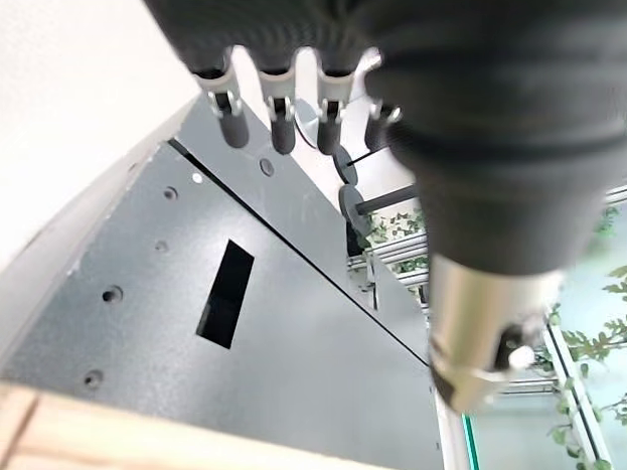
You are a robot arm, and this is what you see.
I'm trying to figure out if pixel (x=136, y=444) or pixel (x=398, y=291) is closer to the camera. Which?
pixel (x=136, y=444)
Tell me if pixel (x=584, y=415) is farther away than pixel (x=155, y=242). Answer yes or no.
Yes.
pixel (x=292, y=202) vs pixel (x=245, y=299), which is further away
pixel (x=292, y=202)
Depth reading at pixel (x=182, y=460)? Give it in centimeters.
10.8
